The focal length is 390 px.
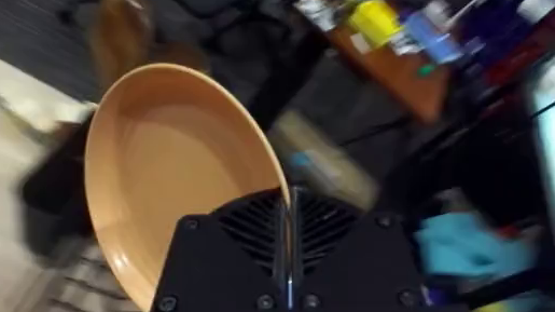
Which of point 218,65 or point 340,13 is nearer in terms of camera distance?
point 340,13

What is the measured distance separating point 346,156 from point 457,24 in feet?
3.446

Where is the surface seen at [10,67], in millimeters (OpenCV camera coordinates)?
(-393, -130, 586)

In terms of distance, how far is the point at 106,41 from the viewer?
45.1cm

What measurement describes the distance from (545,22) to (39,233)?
4.198m

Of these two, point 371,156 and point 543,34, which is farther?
point 543,34

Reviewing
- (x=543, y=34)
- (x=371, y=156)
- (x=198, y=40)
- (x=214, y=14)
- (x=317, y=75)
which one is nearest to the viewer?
(x=214, y=14)

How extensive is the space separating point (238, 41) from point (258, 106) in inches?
36.02

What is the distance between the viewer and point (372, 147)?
272.1 centimetres

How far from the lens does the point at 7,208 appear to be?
1.566 feet

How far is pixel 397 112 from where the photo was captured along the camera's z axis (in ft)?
10.427

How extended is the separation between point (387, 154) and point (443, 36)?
91.7 centimetres

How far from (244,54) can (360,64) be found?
132.9 cm

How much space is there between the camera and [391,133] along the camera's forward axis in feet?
9.628

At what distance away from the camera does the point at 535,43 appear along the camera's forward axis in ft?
11.637

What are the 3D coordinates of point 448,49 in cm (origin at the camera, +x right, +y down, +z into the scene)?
(88.9, -55.4, 203.7)

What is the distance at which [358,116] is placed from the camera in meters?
2.871

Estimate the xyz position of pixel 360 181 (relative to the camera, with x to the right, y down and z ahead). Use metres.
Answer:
(0.513, 0.160, 2.427)

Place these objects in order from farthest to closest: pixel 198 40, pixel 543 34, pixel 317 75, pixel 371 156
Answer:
1. pixel 543 34
2. pixel 317 75
3. pixel 371 156
4. pixel 198 40

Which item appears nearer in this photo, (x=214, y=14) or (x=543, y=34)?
(x=214, y=14)

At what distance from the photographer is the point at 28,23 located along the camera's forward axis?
1.971 metres

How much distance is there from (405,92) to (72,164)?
1333 millimetres

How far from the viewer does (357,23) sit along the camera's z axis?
162.0 cm
